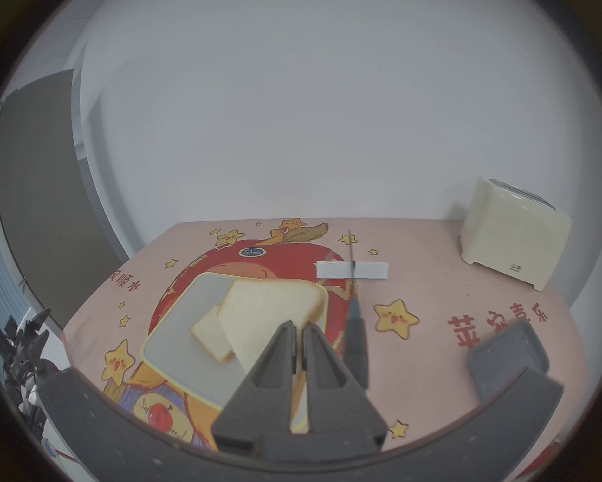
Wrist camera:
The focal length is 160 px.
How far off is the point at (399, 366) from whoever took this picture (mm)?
140 mm
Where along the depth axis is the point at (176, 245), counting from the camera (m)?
0.432 m
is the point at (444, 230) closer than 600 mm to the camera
Yes
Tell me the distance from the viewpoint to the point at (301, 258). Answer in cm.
32.6 cm
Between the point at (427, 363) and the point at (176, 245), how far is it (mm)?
620 mm
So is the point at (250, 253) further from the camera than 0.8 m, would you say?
No
